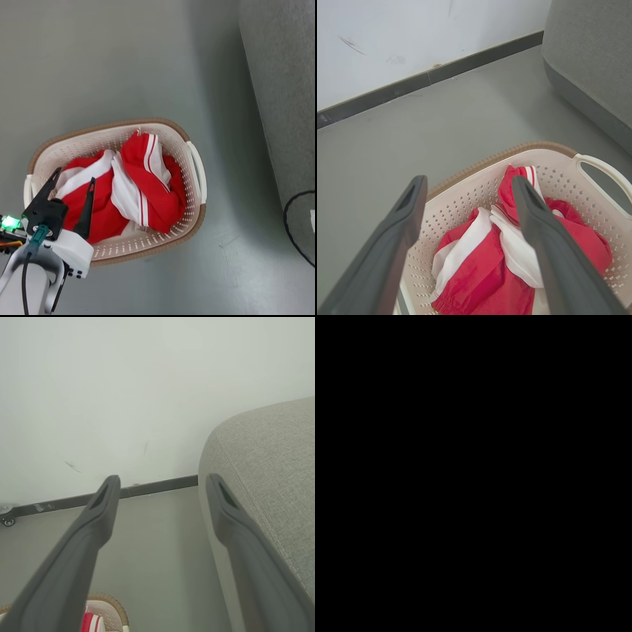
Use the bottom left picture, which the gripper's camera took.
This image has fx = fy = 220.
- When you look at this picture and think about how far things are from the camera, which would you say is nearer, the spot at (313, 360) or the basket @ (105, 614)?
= basket @ (105, 614)
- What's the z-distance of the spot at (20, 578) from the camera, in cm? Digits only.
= 62.5
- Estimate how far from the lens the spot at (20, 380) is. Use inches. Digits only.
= 24.1
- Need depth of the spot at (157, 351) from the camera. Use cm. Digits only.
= 58.1
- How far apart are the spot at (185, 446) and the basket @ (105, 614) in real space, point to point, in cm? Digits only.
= 54.1
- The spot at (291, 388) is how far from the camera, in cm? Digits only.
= 63.5
